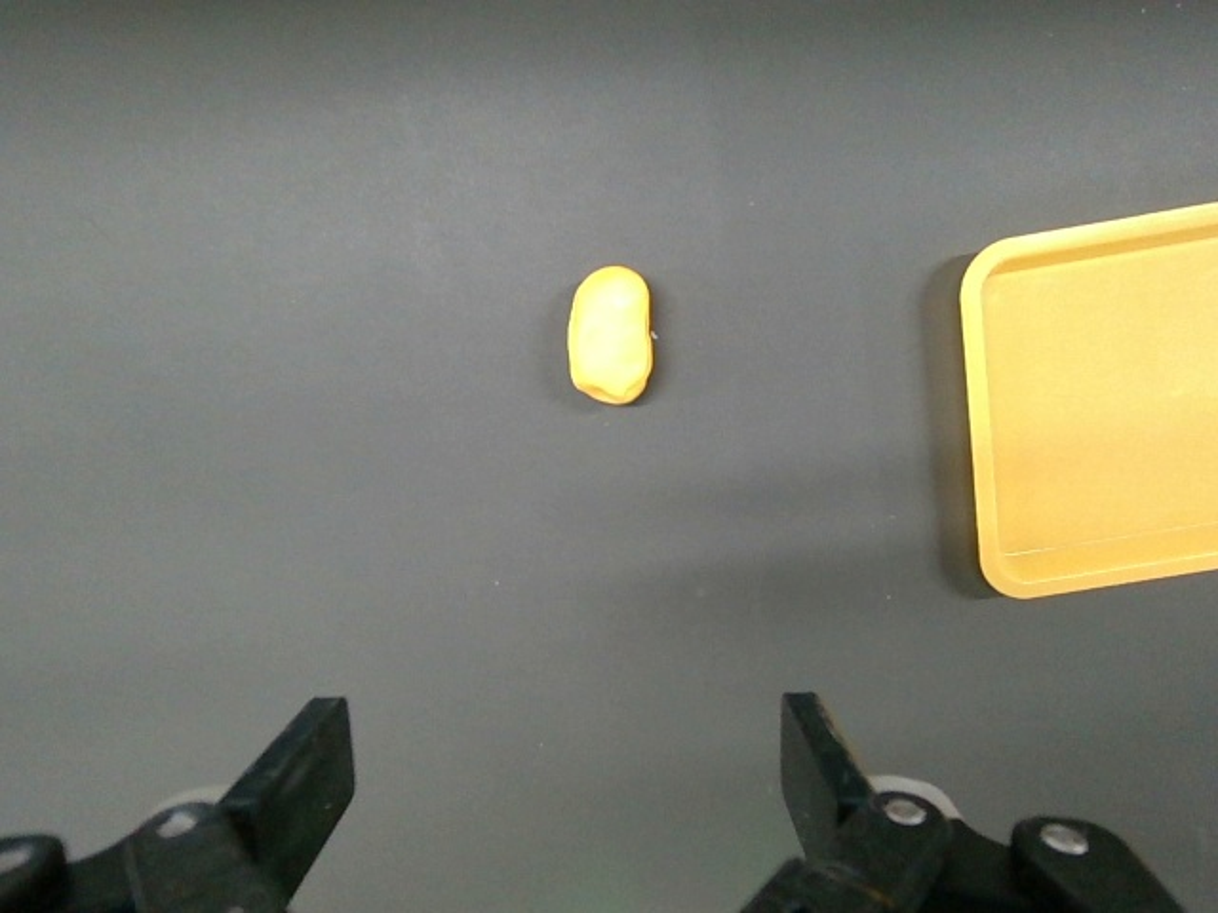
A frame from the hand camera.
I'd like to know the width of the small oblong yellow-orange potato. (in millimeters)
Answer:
approx. 56 mm
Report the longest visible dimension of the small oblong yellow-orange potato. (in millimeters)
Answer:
approx. 92 mm
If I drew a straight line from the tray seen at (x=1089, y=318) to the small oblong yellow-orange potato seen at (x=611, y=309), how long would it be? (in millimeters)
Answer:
approx. 349 mm
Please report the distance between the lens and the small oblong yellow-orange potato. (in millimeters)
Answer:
approx. 497 mm
